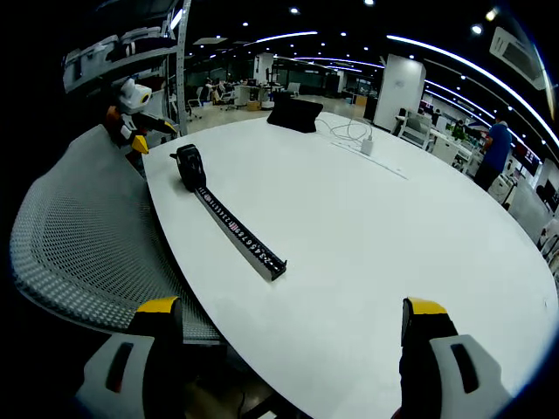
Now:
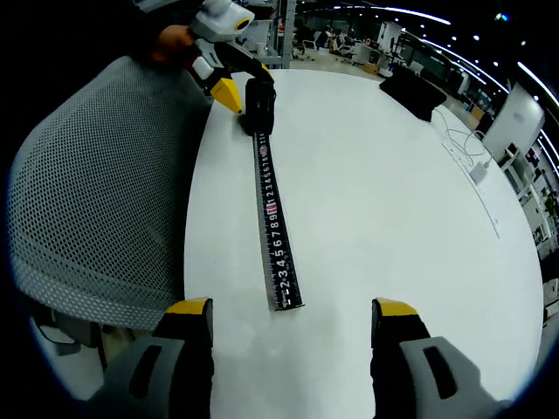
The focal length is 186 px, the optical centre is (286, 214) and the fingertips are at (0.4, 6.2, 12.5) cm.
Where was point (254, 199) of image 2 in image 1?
[217, 227]
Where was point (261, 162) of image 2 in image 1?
[210, 205]
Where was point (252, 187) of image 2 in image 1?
[212, 221]
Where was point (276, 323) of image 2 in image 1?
[275, 288]
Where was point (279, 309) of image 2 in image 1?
[274, 278]
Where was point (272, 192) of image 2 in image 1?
[228, 218]
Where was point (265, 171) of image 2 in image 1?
[216, 208]
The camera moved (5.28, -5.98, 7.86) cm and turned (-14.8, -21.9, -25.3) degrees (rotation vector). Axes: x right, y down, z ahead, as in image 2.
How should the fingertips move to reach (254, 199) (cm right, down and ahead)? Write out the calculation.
In image 1: (217, 227)
Lens distortion: too large to triangulate
Depth by eye ≈ 21.4 cm
Right of the camera = (x − centre x) × depth / focal length = (254 − 286) × 21.4 / 186 = -3.7 cm
Down from the camera = (y − centre y) × depth / focal length = (199 − 214) × 21.4 / 186 = -1.7 cm
Offset = (right, down, depth) − fingertips = (-3.7, -1.7, 21.4) − (0.4, 6.2, 12.5) = (-4.1, -7.9, 8.9) cm
If I closed now, would that point be between the fingertips? no
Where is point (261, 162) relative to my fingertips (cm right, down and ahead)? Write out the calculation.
In image 1: (210, 205)
Lens distortion: too large to triangulate
Depth by eye ≈ 23.7 cm
Right of the camera ≈ -3.3 cm
Down from the camera ≈ -6.8 cm
Offset = (right, down, depth) − fingertips = (-3.3, -6.8, 23.7) − (0.4, 6.2, 12.5) = (-3.7, -13.0, 11.2) cm
If I closed now, would that point be between the fingertips? no
